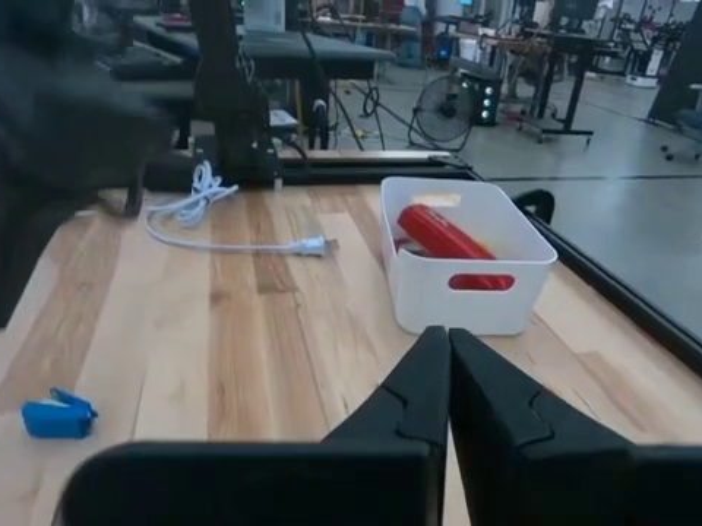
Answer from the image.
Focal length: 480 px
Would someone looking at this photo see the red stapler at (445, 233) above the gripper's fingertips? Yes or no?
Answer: yes
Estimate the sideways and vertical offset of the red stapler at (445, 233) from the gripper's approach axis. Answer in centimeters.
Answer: right 3.0cm, down 8.0cm
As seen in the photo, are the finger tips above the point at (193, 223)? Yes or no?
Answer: no
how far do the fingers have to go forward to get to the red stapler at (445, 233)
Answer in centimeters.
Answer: about 36.8cm
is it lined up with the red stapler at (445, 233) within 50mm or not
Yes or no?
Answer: no
